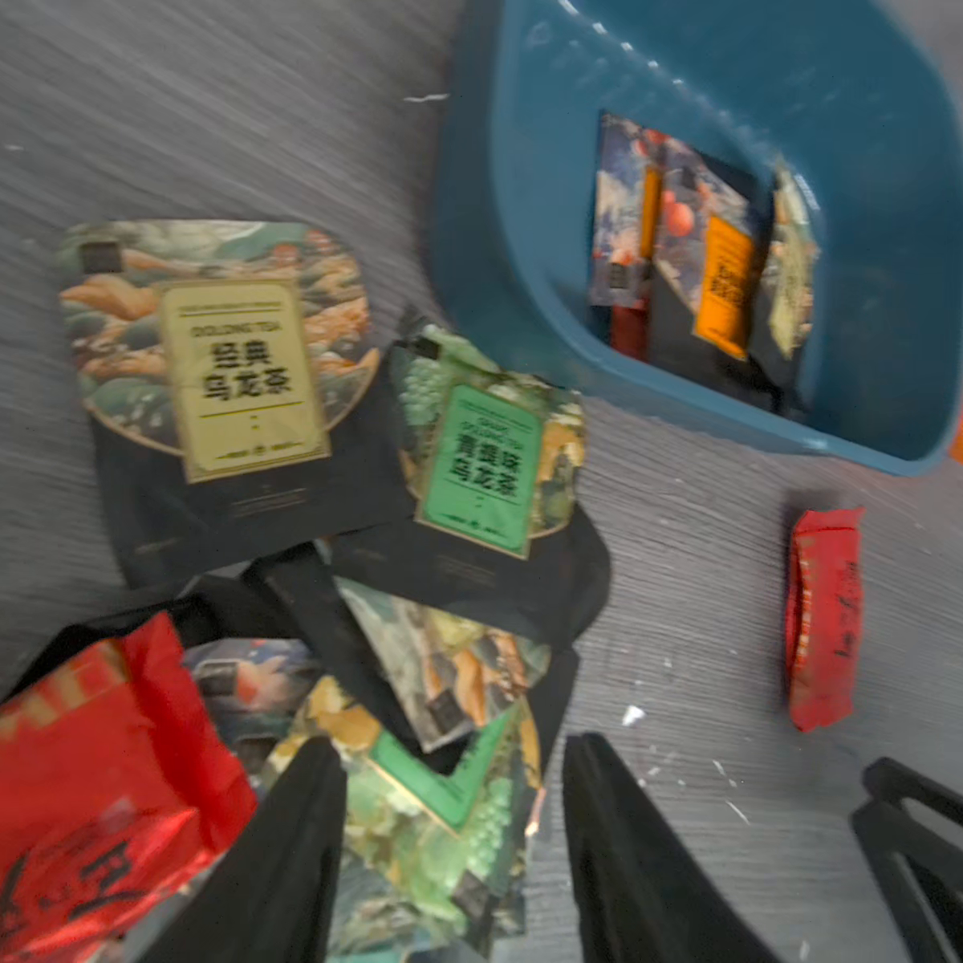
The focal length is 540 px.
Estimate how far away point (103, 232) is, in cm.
14.3
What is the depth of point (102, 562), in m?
0.144
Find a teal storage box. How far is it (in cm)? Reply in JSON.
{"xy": [807, 82], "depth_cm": 23.3}
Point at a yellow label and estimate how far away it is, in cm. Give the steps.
Location: (240, 369)
Opposite edges: (223, 280), (259, 469)
Apparent size = sqrt((259 - 223)**2 + (469 - 280)**2) = 192 px
True size ~ 5.1 cm
Distance = focal length * true size / apparent size = 540 * 5.1 / 192 = 14.3 cm
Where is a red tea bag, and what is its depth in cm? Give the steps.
Location: (823, 613)
Opposite edges: (822, 726), (824, 512)
Apparent size = sqrt((824 - 822)**2 + (726 - 512)**2) = 214 px
True size ~ 10.4 cm
Distance = focal length * true size / apparent size = 540 * 10.4 / 214 = 26.2 cm
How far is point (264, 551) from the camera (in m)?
0.141
